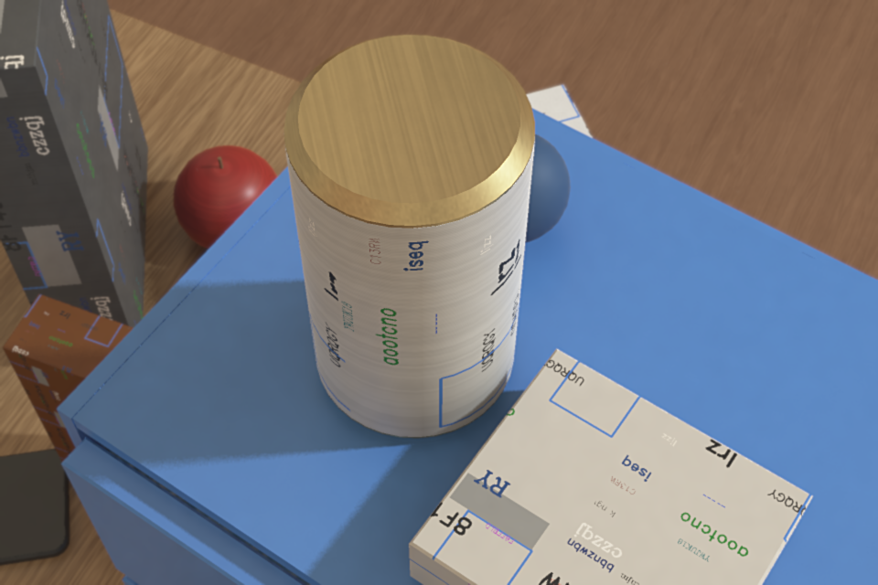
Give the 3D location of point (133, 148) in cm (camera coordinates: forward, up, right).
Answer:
(95.8, 10.4, -22.2)

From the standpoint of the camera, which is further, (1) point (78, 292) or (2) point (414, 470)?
(1) point (78, 292)

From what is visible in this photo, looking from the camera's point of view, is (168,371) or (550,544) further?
(168,371)

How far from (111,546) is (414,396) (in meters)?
0.15

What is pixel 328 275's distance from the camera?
363 millimetres

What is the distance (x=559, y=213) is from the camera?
17.82 inches

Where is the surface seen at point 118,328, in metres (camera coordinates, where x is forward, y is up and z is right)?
(0.732, -0.020, -0.177)

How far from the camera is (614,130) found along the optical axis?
186.5 cm

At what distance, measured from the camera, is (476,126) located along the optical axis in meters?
0.34

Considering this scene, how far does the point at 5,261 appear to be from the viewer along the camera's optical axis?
0.97 m

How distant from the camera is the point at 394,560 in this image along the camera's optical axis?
15.94 inches

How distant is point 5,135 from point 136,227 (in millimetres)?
234

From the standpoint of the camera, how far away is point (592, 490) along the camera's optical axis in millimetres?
390

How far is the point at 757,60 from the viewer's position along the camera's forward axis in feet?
6.37

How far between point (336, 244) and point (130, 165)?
0.63 m

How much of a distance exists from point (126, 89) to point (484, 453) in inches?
24.97

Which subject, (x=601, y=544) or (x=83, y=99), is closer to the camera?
(x=601, y=544)
